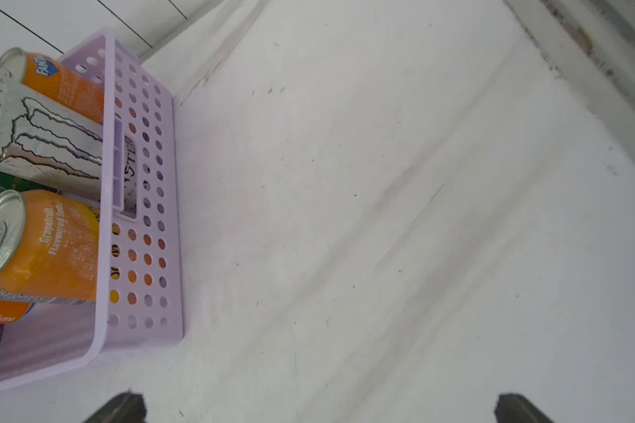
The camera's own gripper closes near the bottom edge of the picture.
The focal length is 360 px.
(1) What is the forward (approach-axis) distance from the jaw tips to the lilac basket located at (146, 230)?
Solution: Close to 18.3 cm.
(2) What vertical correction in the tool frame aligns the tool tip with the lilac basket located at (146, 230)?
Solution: Shift 5.5 cm down.
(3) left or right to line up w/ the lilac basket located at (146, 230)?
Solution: Going by the photo, left.
